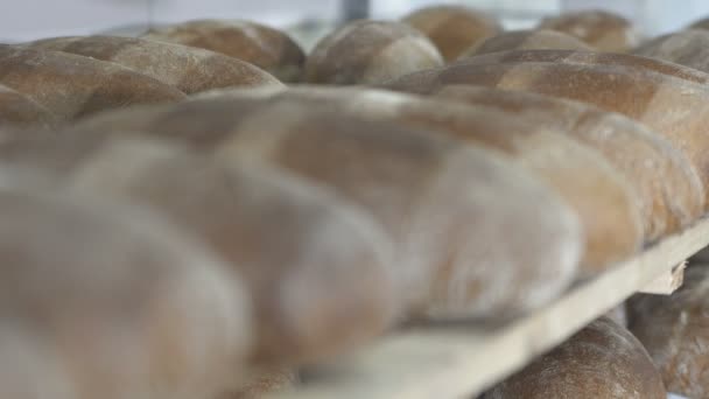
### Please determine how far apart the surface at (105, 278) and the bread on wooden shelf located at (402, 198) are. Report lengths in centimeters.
18.7 centimeters.

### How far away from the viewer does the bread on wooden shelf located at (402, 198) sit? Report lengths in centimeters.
86.0 centimeters.

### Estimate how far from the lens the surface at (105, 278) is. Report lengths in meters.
0.728 meters.

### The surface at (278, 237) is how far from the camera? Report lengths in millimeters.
787 millimeters.

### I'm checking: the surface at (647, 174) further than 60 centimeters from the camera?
Yes.

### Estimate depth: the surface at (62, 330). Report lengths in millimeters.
710 millimeters.

